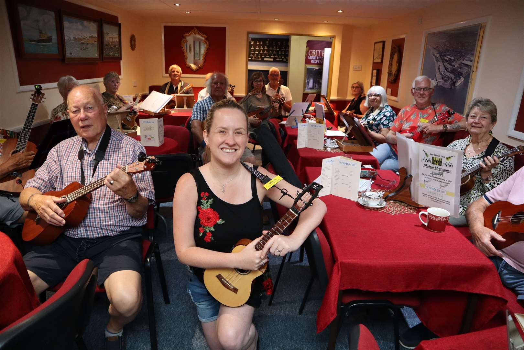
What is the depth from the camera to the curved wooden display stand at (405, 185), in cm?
199.5
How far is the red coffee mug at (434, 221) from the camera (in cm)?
163.0
